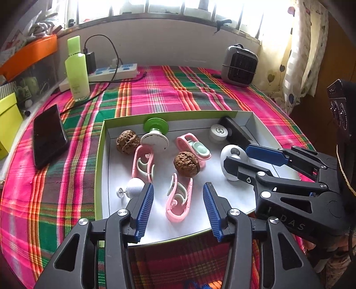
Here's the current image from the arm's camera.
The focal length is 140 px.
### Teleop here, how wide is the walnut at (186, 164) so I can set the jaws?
1.0 inches or so.

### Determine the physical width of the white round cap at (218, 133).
Around 1.0 inches, I'd say.

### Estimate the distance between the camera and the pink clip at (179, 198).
Looks like 5.0 inches.

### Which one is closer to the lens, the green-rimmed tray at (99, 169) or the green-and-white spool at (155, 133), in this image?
The nearer one is the green-rimmed tray.

